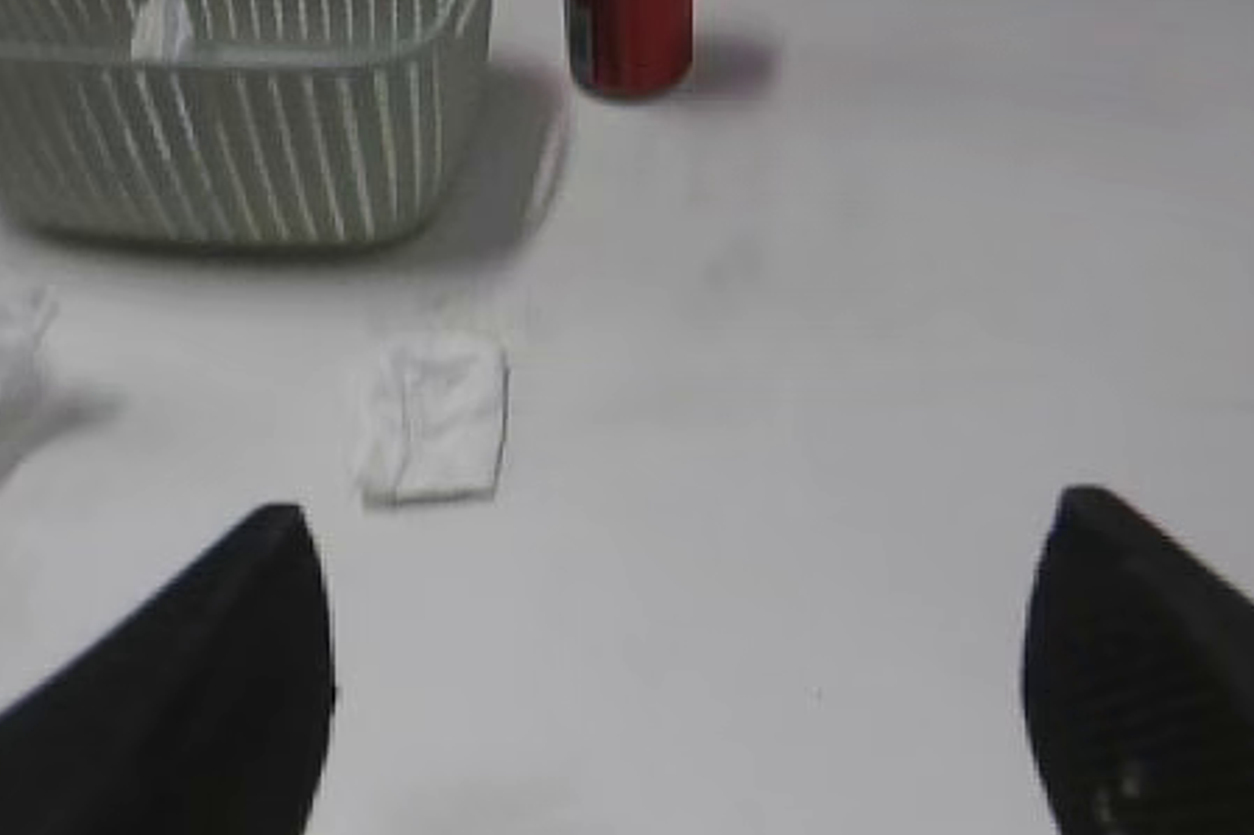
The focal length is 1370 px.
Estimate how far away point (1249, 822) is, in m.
0.08
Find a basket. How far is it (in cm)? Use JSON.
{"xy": [222, 127], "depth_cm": 46.5}
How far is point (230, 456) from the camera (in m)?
0.45
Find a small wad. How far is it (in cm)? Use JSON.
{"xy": [428, 420], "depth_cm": 45.9}
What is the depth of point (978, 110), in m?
0.59
